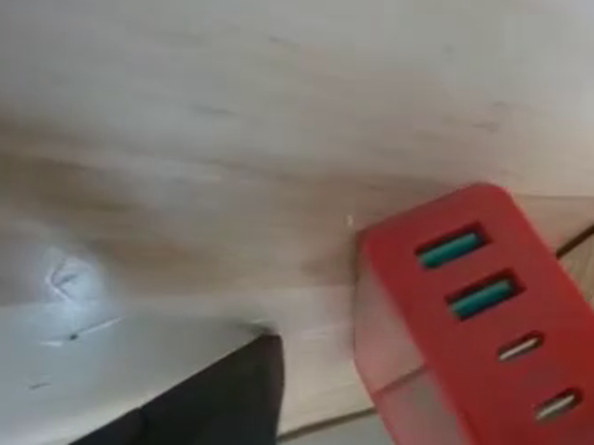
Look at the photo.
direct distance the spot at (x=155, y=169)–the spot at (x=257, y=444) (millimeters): 46
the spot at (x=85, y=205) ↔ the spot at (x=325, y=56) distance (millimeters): 32
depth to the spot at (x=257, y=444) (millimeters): 90
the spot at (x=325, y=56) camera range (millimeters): 65
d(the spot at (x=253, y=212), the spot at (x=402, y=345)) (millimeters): 31
